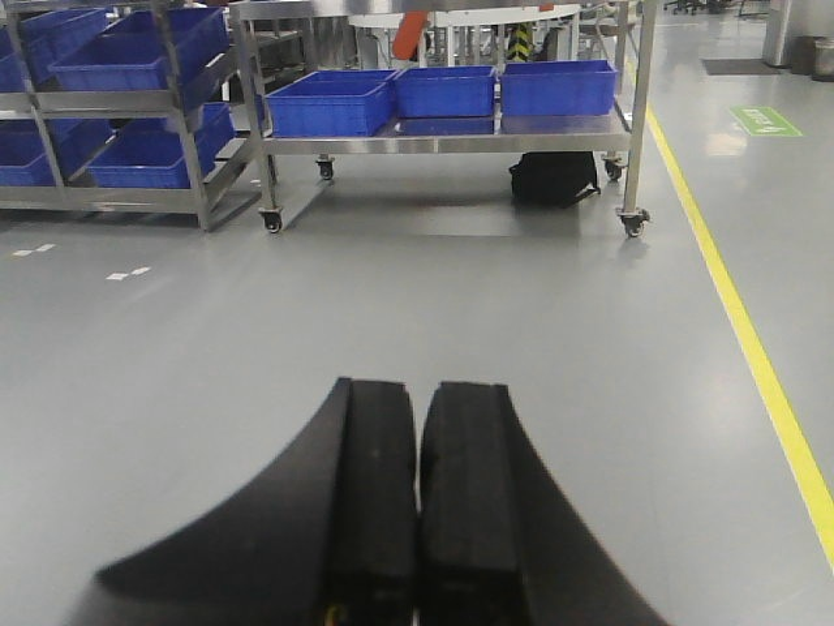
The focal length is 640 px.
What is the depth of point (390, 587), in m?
0.08
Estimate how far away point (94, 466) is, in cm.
143.8
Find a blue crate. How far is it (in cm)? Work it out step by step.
Pixel: (557, 88)
Edges: (501, 89), (613, 87)
Size in the image = √((613 - 501)² + (89 - 87)²) = 112 px
Actual size ≈ 42.1 cm
Depth = focal length × actual size / size in the image = 640 × 42.1 / 112 = 240.6 cm
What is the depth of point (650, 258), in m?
2.20
